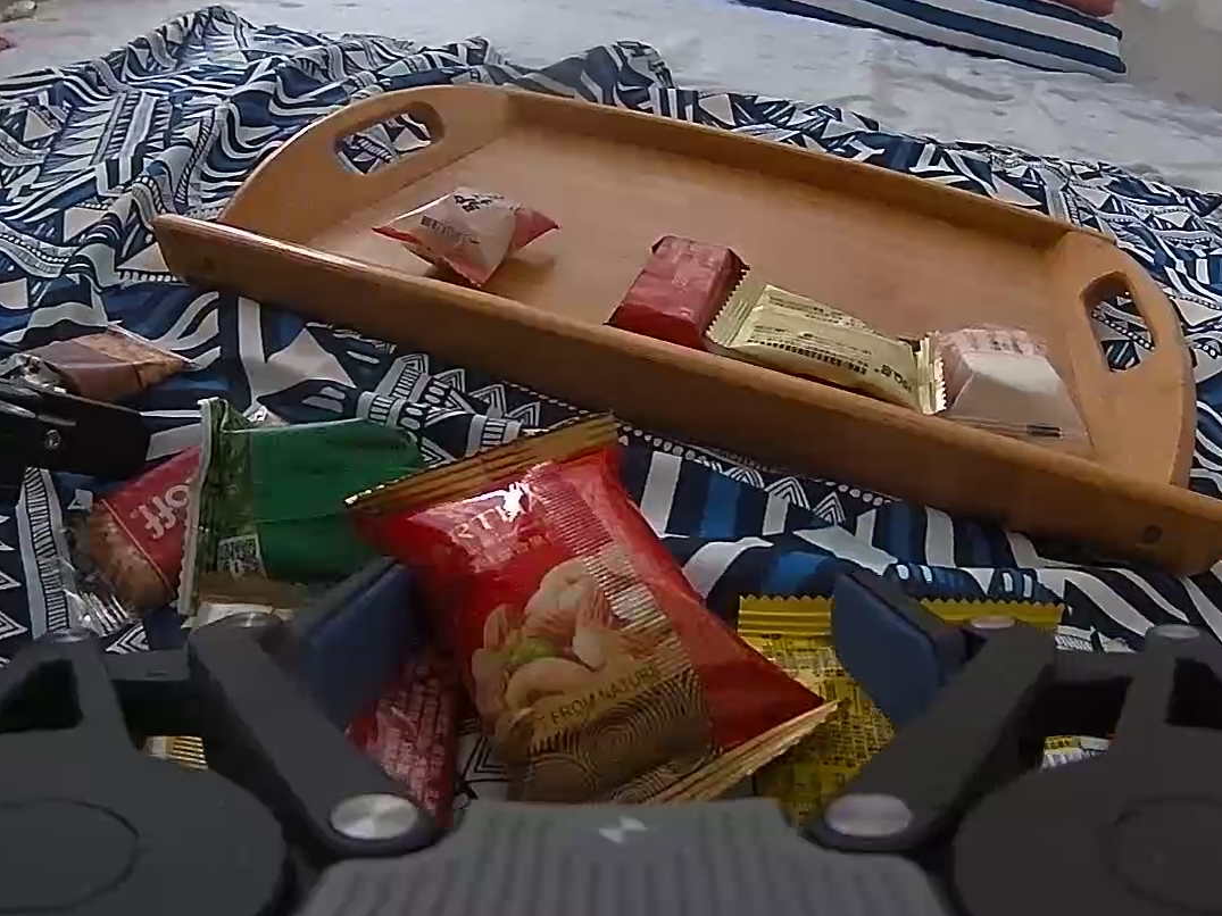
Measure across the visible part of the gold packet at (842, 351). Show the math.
Real size ≈ 7.6 cm
Endpoints: (724, 307), (943, 390)
Apparent size = √((943 − 724)² + (390 − 307)²) = 234 px
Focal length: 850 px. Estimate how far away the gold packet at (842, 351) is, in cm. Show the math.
Distance from the camera = focal length × real size ÷ apparent size = 850 × 7.6 ÷ 234 = 27.6 cm
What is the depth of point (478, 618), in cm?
14.0
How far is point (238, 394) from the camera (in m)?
0.23
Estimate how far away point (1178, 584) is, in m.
0.20
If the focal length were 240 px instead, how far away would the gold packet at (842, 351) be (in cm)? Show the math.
Distance from the camera = focal length × real size ÷ apparent size = 240 × 7.6 ÷ 234 = 7.8 cm
